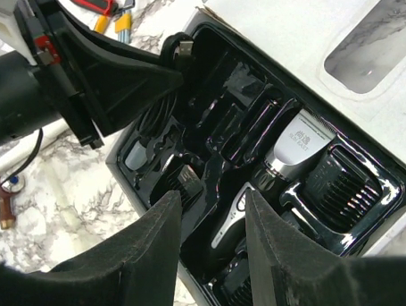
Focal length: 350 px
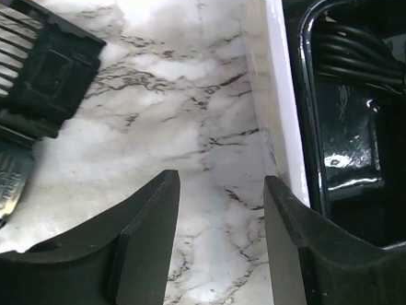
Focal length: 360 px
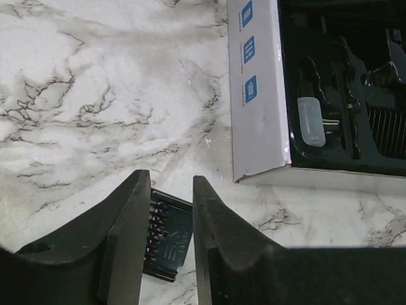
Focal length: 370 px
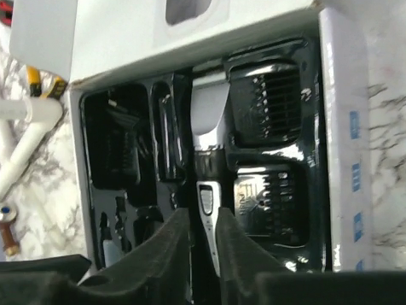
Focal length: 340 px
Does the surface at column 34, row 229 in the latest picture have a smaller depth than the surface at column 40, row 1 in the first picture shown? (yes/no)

no

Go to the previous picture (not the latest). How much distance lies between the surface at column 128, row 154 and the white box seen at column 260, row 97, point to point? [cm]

roughly 9.3 cm

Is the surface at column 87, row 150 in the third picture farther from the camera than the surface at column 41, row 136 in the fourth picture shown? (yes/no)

no

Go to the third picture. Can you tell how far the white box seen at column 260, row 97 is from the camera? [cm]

roughly 23.6 cm

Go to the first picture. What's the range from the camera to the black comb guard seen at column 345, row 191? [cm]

roughly 25.3 cm

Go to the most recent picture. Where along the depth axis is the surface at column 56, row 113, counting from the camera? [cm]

roughly 47.4 cm

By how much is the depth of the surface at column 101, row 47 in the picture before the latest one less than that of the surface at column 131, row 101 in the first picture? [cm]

5.2 cm

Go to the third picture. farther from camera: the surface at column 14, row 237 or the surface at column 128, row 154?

the surface at column 128, row 154

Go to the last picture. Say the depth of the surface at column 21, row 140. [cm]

roughly 52.8 cm

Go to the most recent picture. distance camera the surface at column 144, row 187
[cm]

roughly 31.0 cm

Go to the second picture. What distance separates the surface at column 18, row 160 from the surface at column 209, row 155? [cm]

roughly 8.8 cm

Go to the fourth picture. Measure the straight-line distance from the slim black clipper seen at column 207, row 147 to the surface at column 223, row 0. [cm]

roughly 9.6 cm

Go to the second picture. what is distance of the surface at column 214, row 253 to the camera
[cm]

roughly 19.4 cm

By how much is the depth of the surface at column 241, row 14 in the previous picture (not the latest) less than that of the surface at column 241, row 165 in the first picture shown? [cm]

4.6 cm

